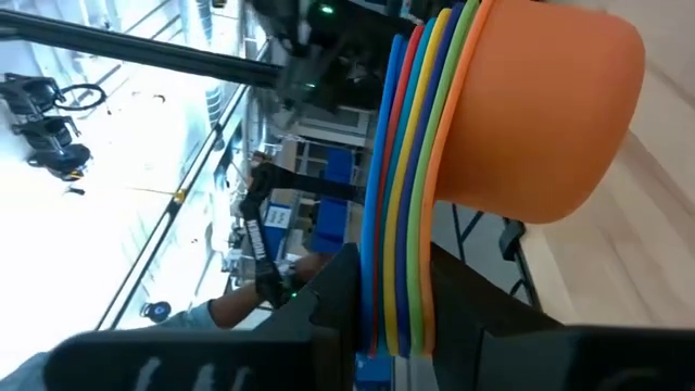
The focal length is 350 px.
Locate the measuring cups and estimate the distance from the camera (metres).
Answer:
(510, 120), 0.108 metres

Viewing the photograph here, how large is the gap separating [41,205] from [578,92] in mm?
3310

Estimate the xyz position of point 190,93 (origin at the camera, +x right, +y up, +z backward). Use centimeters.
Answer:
(-188.4, 124.0, -417.4)

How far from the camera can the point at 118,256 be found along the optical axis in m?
3.443

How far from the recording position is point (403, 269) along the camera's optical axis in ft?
0.310

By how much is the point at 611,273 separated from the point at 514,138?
0.904ft

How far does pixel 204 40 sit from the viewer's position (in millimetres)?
3973

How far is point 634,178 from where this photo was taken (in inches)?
11.67

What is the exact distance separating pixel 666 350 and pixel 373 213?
7.1 cm

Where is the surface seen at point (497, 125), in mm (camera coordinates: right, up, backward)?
(46, 22, -108)

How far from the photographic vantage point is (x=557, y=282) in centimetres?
36.8

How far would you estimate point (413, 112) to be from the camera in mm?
105

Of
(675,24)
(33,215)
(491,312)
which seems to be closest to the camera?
(491,312)

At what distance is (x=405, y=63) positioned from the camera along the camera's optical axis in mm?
110

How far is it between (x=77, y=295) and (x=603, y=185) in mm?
3772

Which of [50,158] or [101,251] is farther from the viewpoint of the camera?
[101,251]

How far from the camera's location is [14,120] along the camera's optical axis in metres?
2.200

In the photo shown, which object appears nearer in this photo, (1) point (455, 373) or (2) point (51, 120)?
(1) point (455, 373)
